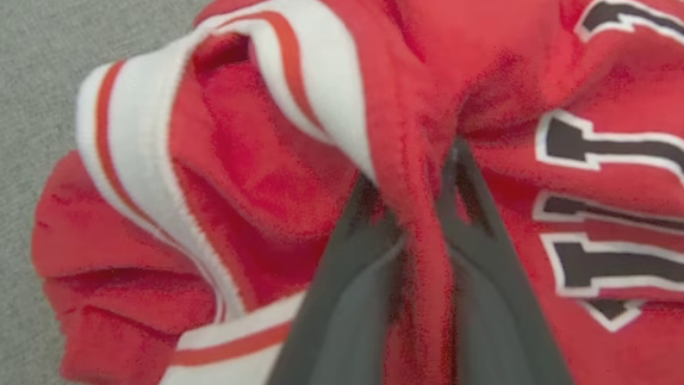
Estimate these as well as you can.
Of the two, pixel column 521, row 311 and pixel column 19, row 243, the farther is pixel column 19, row 243.
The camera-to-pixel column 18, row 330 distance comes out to 18 cm.
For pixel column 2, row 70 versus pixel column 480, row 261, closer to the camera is pixel column 480, row 261.
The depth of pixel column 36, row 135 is 21 cm.
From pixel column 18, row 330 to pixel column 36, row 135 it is 7 cm.
